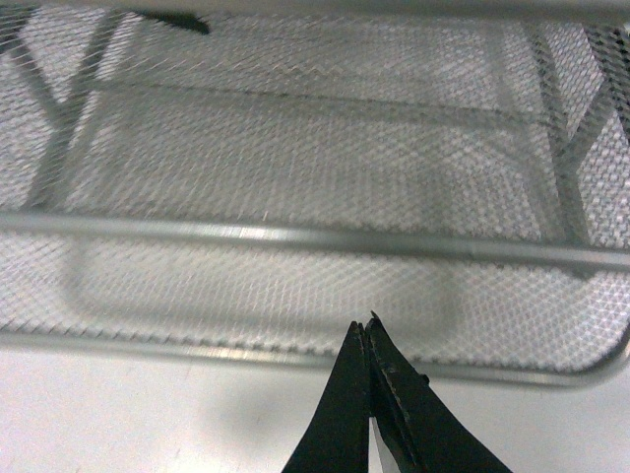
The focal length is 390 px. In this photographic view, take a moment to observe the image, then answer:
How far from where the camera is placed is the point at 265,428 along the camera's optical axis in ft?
0.520

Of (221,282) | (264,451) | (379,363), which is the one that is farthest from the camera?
(221,282)

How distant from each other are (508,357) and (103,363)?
16.8cm

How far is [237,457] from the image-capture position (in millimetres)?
154

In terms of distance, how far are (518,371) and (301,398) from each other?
0.084 m

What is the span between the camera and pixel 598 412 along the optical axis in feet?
0.513

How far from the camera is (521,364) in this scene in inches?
5.76

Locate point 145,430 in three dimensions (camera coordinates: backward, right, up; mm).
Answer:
(-159, -70, -77)

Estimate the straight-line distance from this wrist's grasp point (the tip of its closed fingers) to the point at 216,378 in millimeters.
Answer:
91

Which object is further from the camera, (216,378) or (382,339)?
(216,378)

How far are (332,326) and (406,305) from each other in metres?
0.034

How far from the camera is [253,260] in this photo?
180 mm

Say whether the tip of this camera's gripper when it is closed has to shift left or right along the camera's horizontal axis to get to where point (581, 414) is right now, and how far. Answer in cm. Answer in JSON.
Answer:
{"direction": "right", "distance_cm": 9.9}

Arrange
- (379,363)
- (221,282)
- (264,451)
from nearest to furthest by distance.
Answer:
(379,363) < (264,451) < (221,282)

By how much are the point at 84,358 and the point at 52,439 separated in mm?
33

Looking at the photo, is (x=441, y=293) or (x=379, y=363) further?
(x=441, y=293)

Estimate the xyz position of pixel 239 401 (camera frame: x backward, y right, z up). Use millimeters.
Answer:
(-163, -32, -67)

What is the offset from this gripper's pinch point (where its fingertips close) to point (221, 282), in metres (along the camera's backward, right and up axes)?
(-0.079, -0.051, 0.004)

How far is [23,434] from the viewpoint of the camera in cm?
15.9

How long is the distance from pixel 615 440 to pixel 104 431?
204 millimetres

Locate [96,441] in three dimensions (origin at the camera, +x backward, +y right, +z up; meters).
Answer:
(-0.157, -0.089, -0.081)

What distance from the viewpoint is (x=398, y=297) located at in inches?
6.90

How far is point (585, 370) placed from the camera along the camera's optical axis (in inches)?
5.57

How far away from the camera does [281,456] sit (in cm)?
15.4

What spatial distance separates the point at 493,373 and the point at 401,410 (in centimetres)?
8.7

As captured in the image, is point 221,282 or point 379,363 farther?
point 221,282
